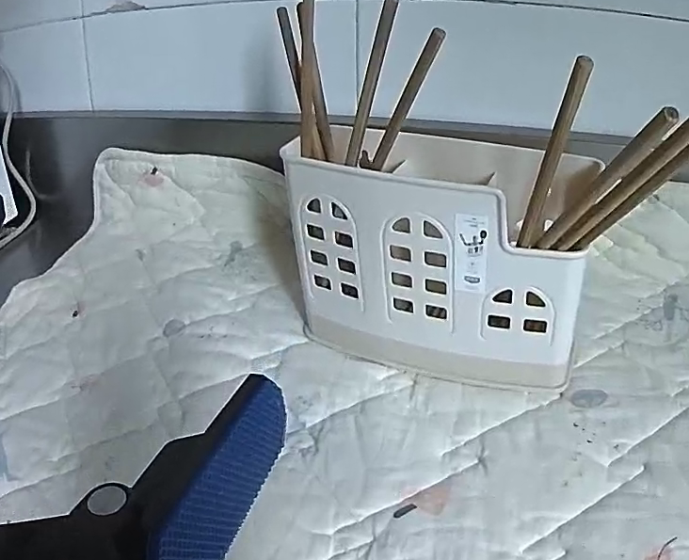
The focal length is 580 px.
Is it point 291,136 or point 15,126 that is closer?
point 291,136

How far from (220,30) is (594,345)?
1.417 feet

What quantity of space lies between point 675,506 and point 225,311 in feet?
1.15

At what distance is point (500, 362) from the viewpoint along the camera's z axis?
0.36 m

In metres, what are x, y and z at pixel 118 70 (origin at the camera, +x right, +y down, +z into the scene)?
(-0.260, -0.214, 0.573)

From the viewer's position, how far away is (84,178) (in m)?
0.64

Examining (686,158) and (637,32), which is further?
(637,32)

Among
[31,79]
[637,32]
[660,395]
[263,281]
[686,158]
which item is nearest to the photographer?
[686,158]

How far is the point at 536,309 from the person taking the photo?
1.075 feet

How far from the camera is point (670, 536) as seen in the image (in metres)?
0.25

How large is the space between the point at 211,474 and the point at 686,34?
46.8 cm

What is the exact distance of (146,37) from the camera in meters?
0.54

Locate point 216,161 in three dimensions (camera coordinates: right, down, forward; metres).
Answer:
(-0.126, -0.109, 0.542)

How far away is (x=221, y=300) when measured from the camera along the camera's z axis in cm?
47.3

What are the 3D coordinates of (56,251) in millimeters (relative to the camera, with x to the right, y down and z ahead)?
(-330, -22, 599)

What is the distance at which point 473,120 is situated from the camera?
1.572 ft

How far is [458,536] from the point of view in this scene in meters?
0.27

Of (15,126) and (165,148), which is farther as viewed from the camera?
(15,126)

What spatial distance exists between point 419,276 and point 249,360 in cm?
14.3

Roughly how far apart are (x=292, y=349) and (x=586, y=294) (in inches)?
9.27

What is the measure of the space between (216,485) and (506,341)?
281 millimetres

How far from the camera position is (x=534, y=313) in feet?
1.08

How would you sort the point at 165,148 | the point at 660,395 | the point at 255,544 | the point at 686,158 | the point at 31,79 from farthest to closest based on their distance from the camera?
1. the point at 31,79
2. the point at 165,148
3. the point at 660,395
4. the point at 255,544
5. the point at 686,158
